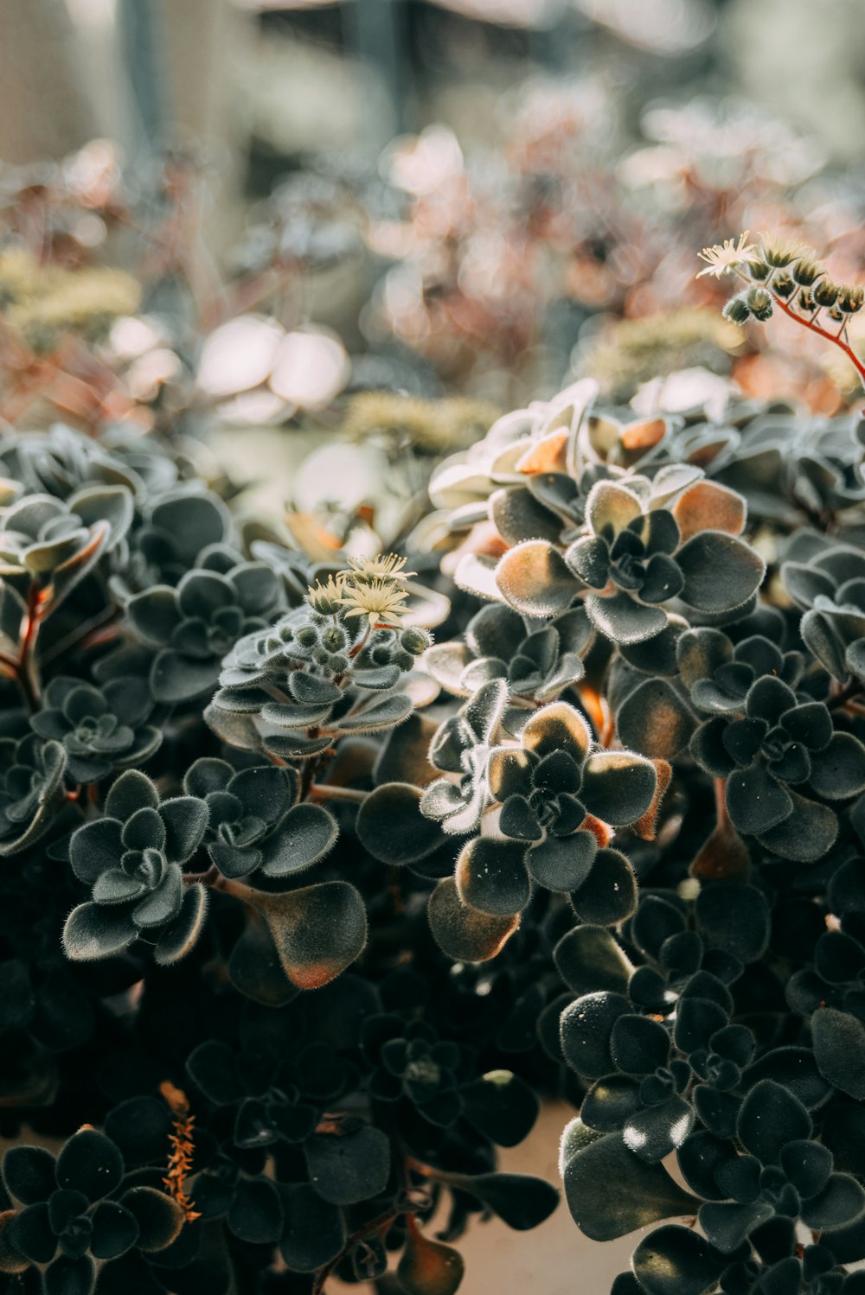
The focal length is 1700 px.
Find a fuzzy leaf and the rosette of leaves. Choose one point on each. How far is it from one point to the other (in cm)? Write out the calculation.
Fuzzy leaf: at (618, 1189), depth ≈ 37.3 cm
Rosette of leaves: at (643, 559), depth ≈ 40.2 cm
Difference across the image ≈ 14.0 cm
Depth difference = 40.2 - 37.3 = 2.9 cm
Straight-line distance = √(difference across the image² + depth difference²) = √(14.0² + 2.9²) = 14.3 cm
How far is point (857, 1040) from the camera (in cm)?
37.9
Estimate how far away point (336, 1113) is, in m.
0.414
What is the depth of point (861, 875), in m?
0.402
